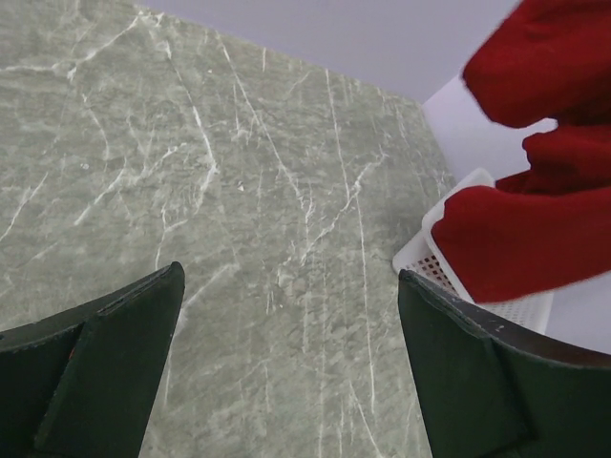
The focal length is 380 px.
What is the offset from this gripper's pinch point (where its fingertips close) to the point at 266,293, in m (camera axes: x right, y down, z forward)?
(-0.038, 0.055, 0.289)

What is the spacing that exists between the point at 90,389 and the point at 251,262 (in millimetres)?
357

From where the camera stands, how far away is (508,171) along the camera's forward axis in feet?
2.71

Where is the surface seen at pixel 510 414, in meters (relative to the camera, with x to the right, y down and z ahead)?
(0.037, 0.033, 0.067)

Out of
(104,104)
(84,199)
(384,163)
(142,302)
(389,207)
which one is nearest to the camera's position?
(142,302)

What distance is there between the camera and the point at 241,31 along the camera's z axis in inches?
24.23

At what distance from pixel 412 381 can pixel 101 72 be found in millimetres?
559

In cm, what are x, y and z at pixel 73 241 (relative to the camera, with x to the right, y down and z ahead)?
(-21.1, 1.0, 33.8)

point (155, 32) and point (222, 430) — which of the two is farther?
point (155, 32)

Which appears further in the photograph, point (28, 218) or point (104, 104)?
point (104, 104)

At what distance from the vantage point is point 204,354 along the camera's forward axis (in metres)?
0.36

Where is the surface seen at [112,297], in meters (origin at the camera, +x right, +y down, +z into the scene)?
(-0.056, 0.019, 0.108)

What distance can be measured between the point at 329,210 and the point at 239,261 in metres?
0.19

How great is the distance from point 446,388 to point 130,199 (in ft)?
1.22

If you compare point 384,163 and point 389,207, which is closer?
point 389,207

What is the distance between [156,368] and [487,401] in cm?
10.0

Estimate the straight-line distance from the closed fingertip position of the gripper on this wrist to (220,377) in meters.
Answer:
0.26

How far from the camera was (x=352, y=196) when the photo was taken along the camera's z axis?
2.025ft

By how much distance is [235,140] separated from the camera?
0.51m

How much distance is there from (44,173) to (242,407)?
0.29 metres

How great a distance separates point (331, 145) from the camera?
2.112ft

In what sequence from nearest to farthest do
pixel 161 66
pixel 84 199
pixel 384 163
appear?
pixel 84 199, pixel 161 66, pixel 384 163

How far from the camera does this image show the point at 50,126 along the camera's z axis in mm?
369

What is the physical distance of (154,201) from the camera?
1.321 feet

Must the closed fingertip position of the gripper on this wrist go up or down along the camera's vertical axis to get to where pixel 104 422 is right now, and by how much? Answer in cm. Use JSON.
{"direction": "down", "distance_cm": 3.0}

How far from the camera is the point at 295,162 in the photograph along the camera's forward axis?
22.42 inches

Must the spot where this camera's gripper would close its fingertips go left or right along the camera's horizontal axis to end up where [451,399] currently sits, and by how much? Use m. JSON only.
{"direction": "right", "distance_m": 0.044}
